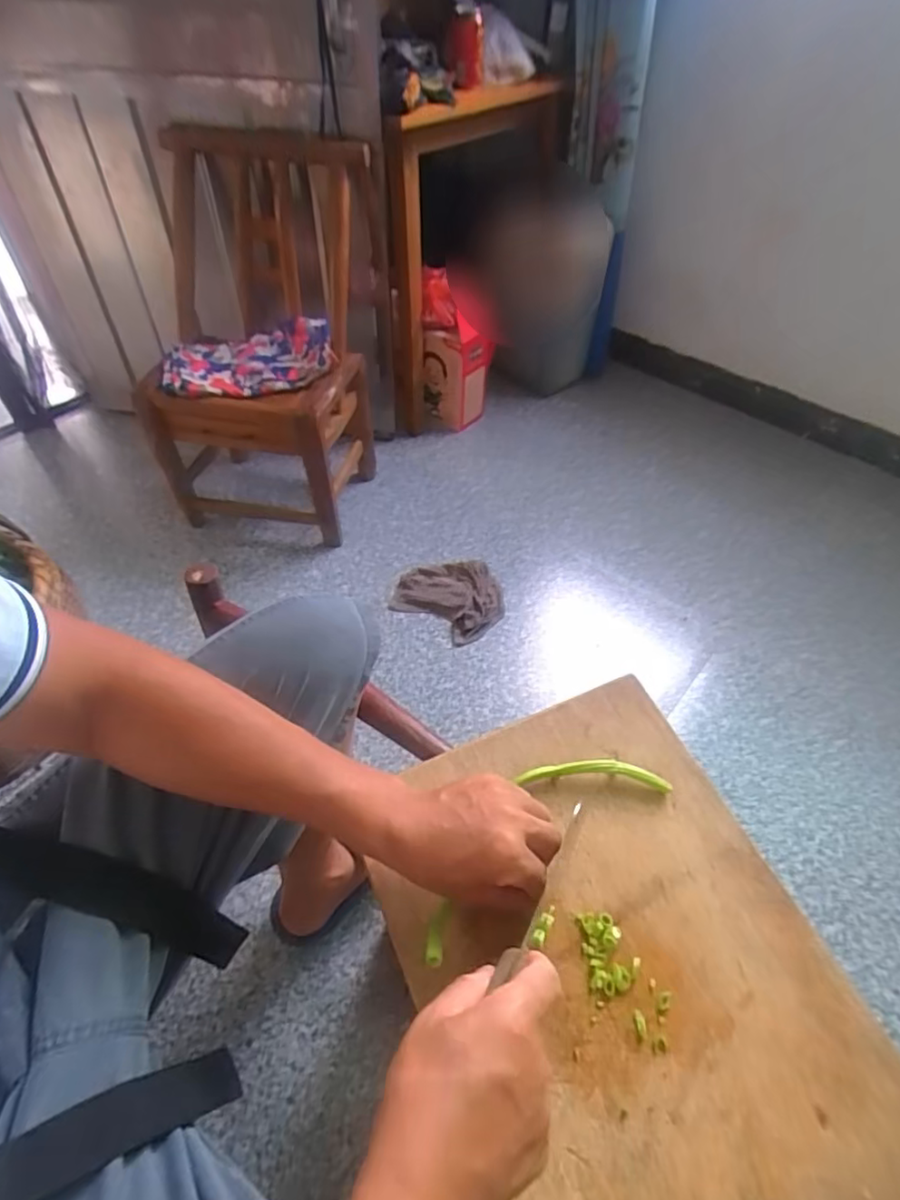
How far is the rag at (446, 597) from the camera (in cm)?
112.2
